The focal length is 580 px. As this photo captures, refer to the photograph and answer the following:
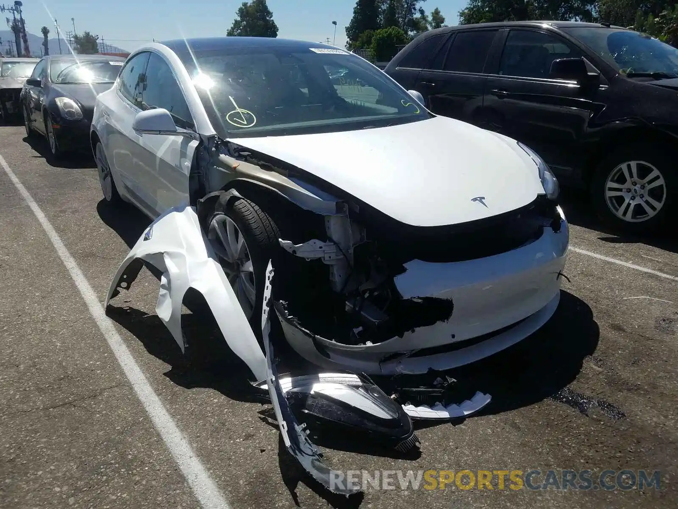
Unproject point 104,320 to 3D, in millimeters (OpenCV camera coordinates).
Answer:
(-1448, 407, 3578)

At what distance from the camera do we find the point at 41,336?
337 centimetres

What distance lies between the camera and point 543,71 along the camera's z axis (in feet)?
19.1

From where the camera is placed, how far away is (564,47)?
5.68 meters

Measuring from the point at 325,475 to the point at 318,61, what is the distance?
3.07 meters

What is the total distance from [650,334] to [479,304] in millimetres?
1409

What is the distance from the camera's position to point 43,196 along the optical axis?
6594mm

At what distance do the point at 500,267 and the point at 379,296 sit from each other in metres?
0.59

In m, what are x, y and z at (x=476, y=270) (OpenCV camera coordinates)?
(0.64, 0.08, 2.68)

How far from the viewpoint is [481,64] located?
6.35 metres

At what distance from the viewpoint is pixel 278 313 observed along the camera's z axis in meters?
2.73

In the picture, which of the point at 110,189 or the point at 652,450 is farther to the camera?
the point at 110,189

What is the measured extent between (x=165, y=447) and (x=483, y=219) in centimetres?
173

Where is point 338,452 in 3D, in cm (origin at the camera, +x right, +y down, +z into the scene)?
(0, 82, 241)

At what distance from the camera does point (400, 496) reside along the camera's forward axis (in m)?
2.17

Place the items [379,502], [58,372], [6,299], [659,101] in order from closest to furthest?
1. [379,502]
2. [58,372]
3. [6,299]
4. [659,101]

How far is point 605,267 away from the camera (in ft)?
14.5

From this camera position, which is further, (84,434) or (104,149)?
(104,149)

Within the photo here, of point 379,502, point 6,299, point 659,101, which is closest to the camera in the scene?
point 379,502

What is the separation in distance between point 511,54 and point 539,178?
3406mm

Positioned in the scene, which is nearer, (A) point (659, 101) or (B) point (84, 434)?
(B) point (84, 434)

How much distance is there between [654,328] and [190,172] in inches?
116

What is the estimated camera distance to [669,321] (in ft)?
11.7
